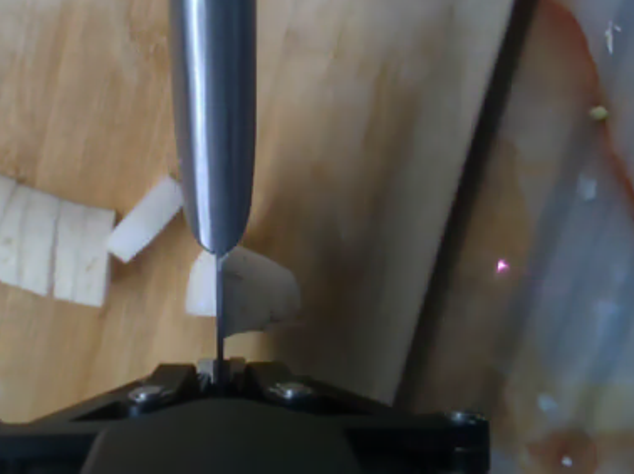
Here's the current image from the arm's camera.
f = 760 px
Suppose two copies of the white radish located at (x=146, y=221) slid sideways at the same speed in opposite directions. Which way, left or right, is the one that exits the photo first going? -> Left.
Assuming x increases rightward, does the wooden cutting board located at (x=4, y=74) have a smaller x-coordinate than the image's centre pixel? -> Yes.
